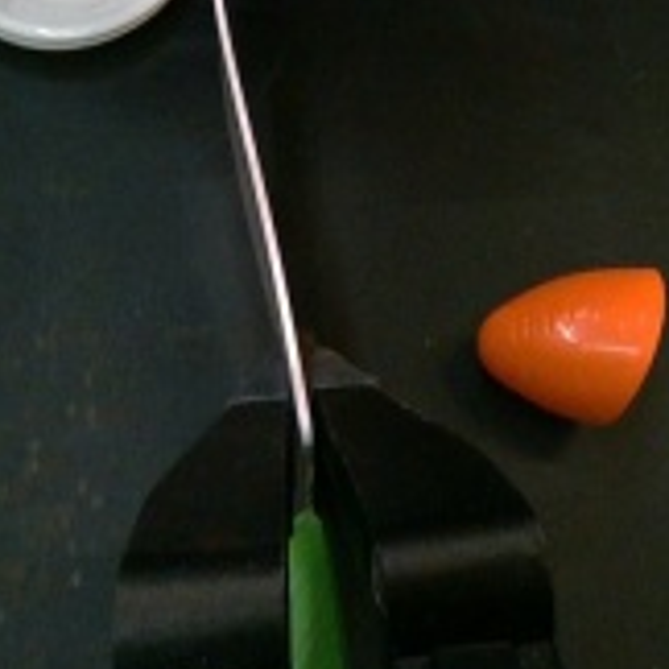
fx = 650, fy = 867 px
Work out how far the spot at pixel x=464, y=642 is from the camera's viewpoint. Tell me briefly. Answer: Approximately 7.4 centimeters.
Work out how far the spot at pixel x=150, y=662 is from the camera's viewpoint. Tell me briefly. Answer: Approximately 7.0 centimeters.
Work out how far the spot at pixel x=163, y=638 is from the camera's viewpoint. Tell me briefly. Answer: Approximately 7.0 centimeters.
